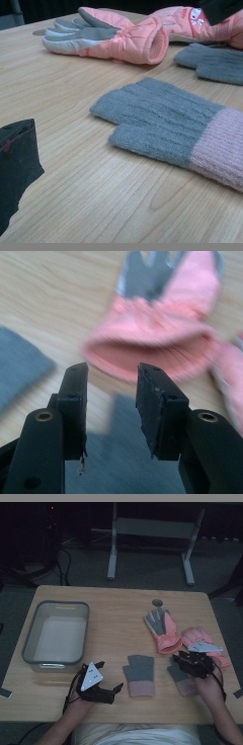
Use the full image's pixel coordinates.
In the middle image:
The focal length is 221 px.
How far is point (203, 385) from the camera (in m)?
0.190
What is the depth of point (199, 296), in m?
0.188
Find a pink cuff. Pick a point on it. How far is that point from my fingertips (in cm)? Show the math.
Where the fingertips would meet: at (108, 385), depth ≈ 11.2 cm
Pink cuff: at (121, 330), depth ≈ 16.2 cm
Ahead = object depth - fingertip depth = 16.2 - 11.2 = 5.0 cm
Right of the fingertips ≈ 1.4 cm
Down from the fingertips ≈ -3.7 cm
Total distance = √(ahead² + right² + down²) = √(5.0² + 1.4² + (-3.7)²) = 6.4 cm
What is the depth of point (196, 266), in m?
0.205
